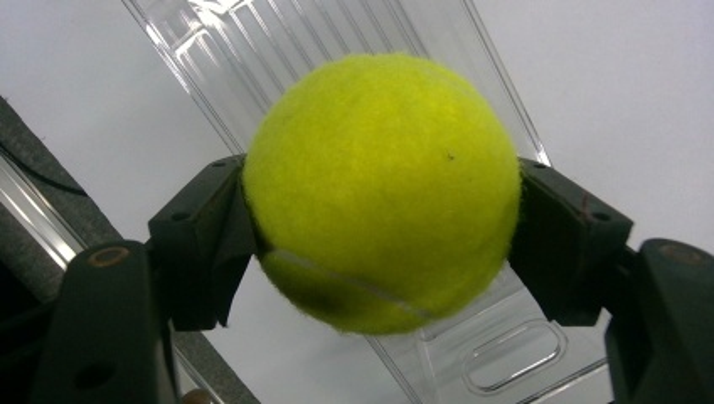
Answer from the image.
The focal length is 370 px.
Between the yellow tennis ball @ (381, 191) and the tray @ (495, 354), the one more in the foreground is the yellow tennis ball.
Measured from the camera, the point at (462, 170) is 7.6 centimeters away.
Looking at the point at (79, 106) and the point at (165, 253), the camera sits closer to the point at (165, 253).
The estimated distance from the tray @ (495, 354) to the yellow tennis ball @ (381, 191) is 21.5 centimeters.
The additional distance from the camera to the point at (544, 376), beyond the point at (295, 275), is 16.1 centimeters.
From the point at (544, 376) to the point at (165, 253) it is 26.2 centimeters.
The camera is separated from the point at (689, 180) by 21.4 centimeters.
